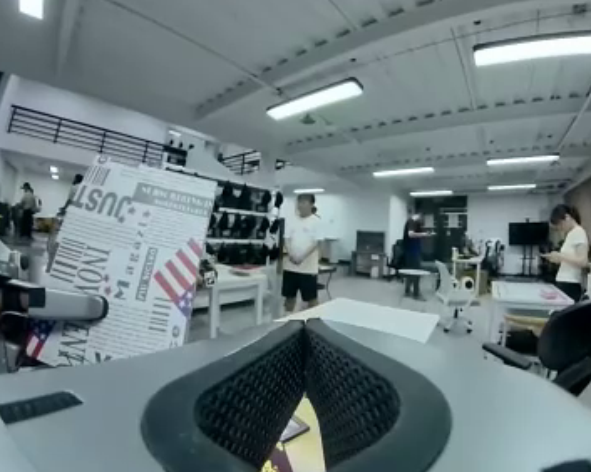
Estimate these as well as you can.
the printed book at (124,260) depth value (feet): 0.9
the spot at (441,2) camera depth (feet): 4.0
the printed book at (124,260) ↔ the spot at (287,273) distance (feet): 9.5
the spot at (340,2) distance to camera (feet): 4.7
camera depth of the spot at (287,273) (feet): 10.2
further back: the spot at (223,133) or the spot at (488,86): spot at (223,133)
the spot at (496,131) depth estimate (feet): 10.5
